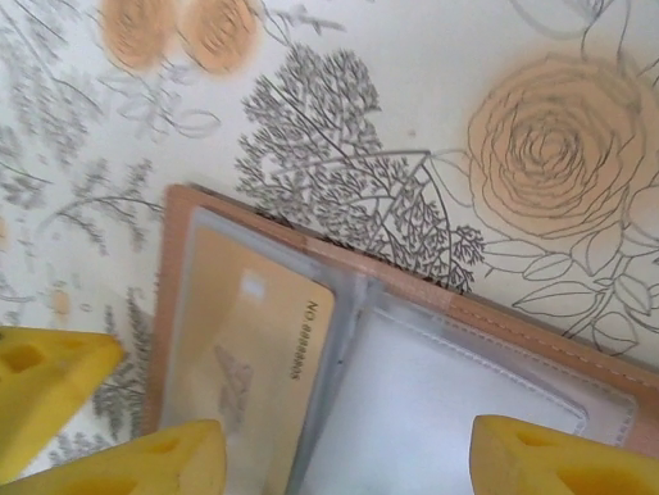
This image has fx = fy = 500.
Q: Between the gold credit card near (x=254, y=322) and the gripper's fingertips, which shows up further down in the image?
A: The gripper's fingertips are further down in the image.
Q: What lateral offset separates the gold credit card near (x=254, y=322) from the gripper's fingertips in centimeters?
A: I'd say 2.7 centimetres left.
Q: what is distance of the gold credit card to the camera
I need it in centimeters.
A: I'd say 14.8 centimetres.
